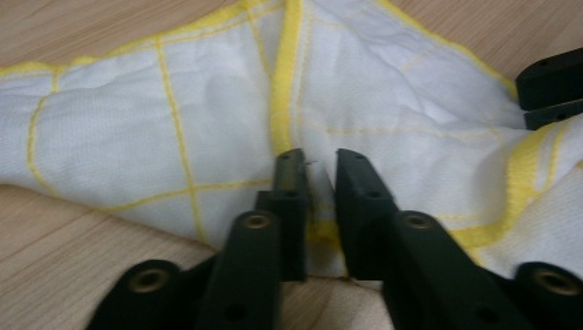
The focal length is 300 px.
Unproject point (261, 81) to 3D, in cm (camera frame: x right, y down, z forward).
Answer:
(-1.3, -3.6, 12.9)

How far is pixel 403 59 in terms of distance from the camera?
0.154m

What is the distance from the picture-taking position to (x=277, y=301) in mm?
51

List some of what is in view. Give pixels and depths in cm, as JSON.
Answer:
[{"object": "cloth", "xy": [172, 138], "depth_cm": 10.8}]

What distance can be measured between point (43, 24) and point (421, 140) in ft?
0.632

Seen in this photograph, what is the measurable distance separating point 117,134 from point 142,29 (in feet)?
0.269

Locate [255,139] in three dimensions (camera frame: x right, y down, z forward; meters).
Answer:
(-0.012, -0.009, 0.101)

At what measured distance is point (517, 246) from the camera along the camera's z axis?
0.077m

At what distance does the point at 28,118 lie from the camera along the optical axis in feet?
0.344

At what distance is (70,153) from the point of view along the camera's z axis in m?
0.100

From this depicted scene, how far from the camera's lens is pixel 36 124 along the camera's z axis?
4.08 inches

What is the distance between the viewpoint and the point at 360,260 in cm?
7.4

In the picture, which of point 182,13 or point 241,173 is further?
point 182,13

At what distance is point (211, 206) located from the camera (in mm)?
103

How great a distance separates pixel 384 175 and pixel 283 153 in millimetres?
32

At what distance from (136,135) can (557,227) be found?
5.32 inches

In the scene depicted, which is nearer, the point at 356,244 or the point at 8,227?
the point at 356,244

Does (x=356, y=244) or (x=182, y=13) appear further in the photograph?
(x=182, y=13)
